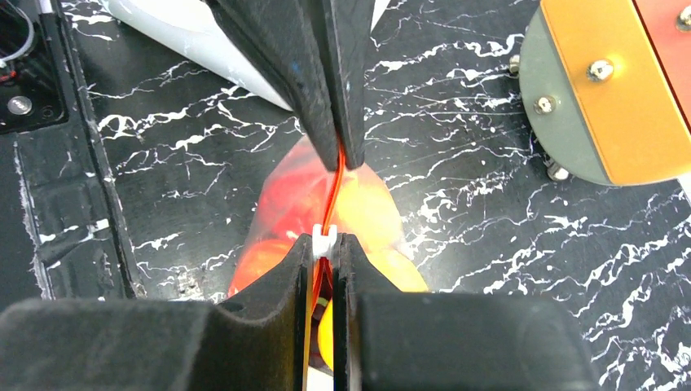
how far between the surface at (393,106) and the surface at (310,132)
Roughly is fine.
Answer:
0.33 meters.
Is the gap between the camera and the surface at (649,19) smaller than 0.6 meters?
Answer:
Yes.
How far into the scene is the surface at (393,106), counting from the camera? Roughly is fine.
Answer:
0.43 meters.
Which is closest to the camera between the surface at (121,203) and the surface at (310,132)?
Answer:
The surface at (310,132).
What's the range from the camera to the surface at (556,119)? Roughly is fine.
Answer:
0.40 meters.
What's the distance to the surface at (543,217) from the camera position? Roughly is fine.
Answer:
0.45 meters.
